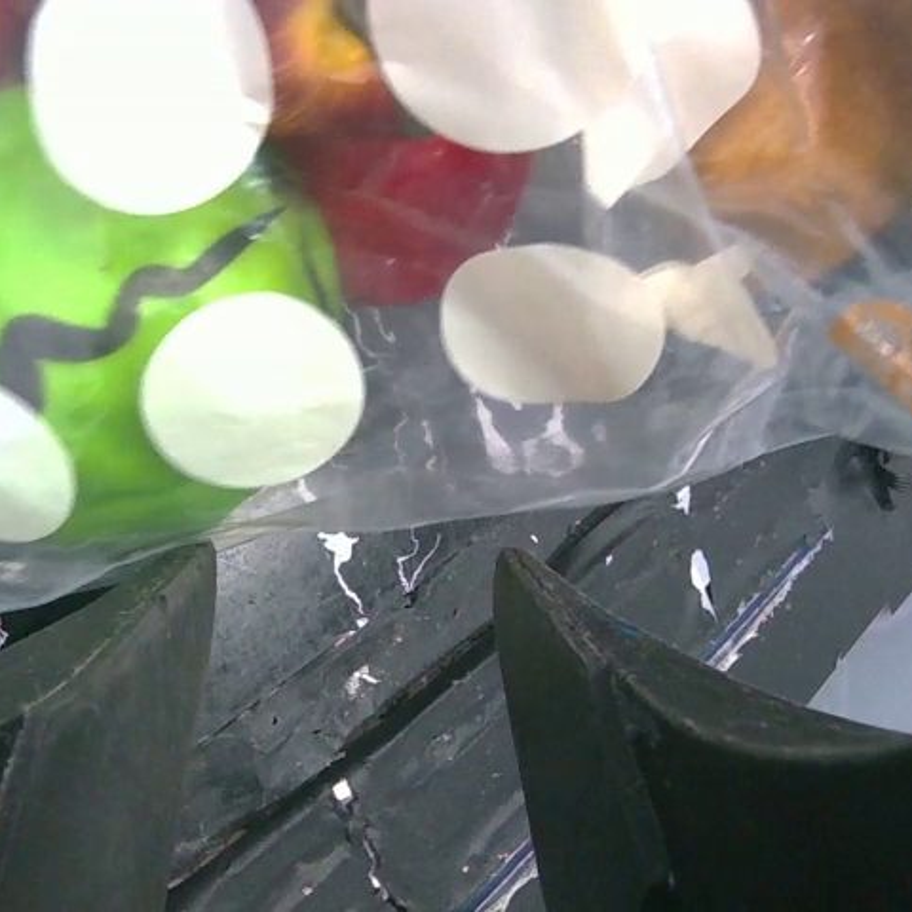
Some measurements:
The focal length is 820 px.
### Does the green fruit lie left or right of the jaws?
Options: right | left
left

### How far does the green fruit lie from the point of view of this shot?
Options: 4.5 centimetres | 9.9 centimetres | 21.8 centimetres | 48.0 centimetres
9.9 centimetres

